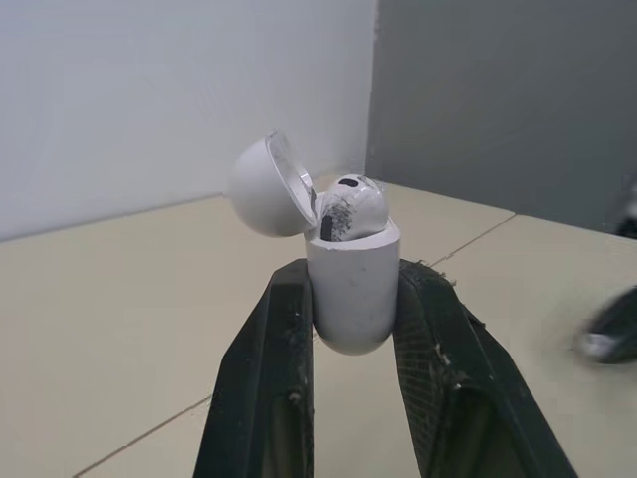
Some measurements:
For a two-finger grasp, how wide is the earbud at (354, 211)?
Close to 13 millimetres.
